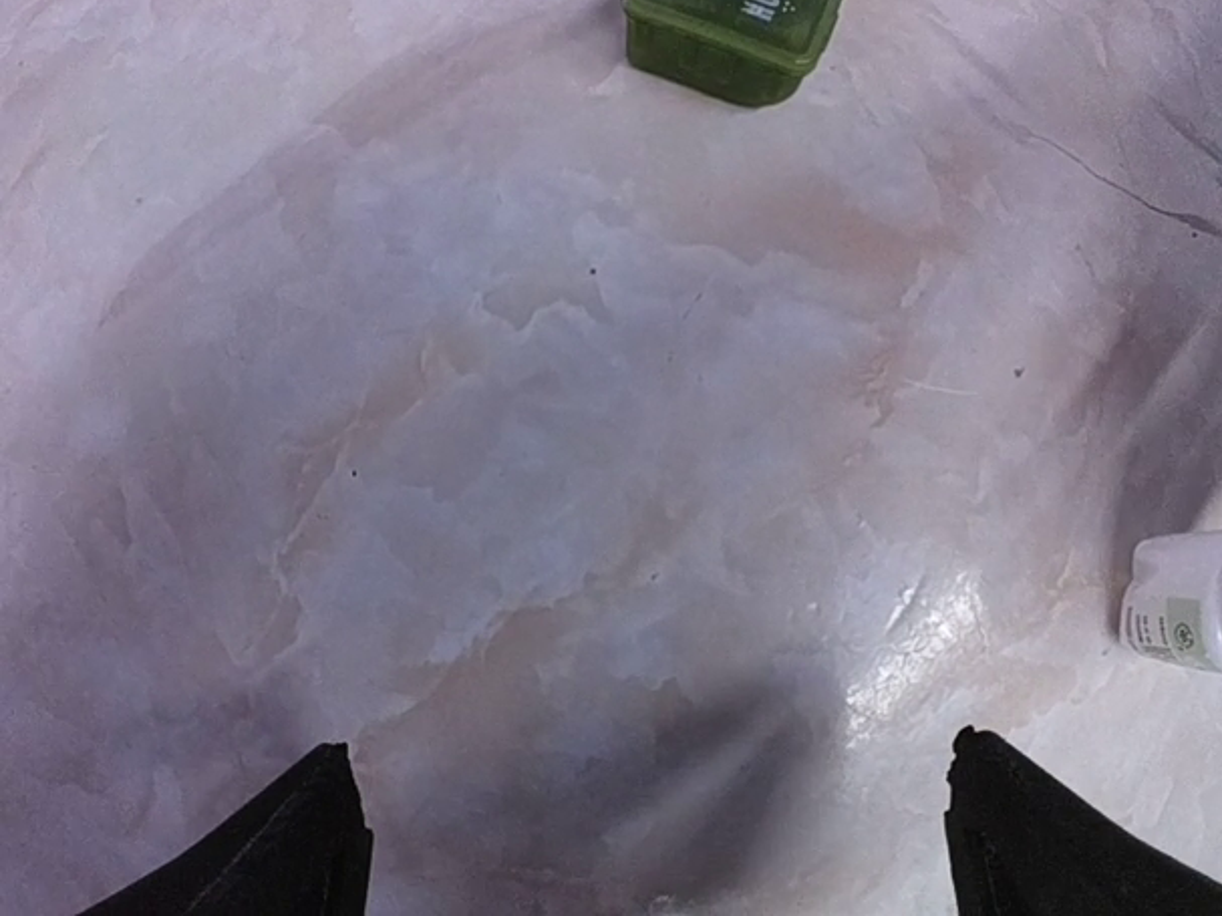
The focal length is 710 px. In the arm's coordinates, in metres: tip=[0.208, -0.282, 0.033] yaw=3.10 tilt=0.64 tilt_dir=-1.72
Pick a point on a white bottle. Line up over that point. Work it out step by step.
White bottle: pixel (1204, 604)
Where the gripper would land: (642, 740)
Error right in the picture ≈ 0.101 m
Error up in the picture ≈ 0.018 m
Picture right, in the arm's axes = (cos(yaw), sin(yaw)) = (cos(3.10), sin(3.10)) = (-0.999, 0.042)
Picture up, in the arm's axes = (-sin(yaw), cos(yaw)) = (-0.042, -0.999)
Move = error right × picture right + error up × picture up = 0.101 × (-0.999, 0.042) + 0.018 × (-0.042, -0.999) = (-0.102, -0.014) m
Target = tip + move = (0.208, -0.282) + (-0.102, -0.014) = (0.106, -0.296) m
Distance to move = √((-0.102)² + (-0.014)²) = 0.103 m
Lined up already (within 0.02 m)? 0.103 ≥ 0.02, so no
